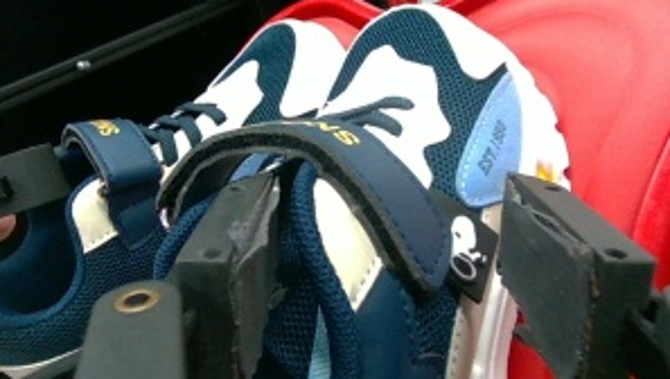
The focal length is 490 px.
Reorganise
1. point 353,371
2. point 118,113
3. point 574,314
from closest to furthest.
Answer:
point 574,314 → point 353,371 → point 118,113

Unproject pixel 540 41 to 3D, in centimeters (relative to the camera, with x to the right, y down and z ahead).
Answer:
(8.9, -6.4, 20.9)

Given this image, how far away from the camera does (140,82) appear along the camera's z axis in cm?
118.0

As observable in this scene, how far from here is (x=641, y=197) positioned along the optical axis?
0.482ft

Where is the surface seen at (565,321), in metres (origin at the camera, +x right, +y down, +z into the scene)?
(0.036, 0.020, 0.075)

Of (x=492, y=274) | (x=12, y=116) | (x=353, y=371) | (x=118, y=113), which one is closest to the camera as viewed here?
(x=353, y=371)

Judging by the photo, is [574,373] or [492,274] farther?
[492,274]

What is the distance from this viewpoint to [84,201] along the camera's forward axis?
18.3cm

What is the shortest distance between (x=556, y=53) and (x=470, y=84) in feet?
0.23

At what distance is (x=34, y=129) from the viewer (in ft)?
3.36

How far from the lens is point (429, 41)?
6.79 inches

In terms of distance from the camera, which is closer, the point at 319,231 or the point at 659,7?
the point at 319,231

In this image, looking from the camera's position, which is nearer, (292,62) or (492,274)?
(492,274)

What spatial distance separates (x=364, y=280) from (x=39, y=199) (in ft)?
0.53

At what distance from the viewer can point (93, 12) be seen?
108.5cm

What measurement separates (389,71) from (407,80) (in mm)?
10

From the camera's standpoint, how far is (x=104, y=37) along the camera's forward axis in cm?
110.6

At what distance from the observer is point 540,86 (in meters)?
0.20

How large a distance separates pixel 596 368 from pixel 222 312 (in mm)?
55

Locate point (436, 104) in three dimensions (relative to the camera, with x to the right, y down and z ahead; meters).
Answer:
(0.032, -0.027, 0.156)

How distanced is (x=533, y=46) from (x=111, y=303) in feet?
0.66

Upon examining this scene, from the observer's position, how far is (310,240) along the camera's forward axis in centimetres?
10.0

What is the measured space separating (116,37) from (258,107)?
106.1 cm
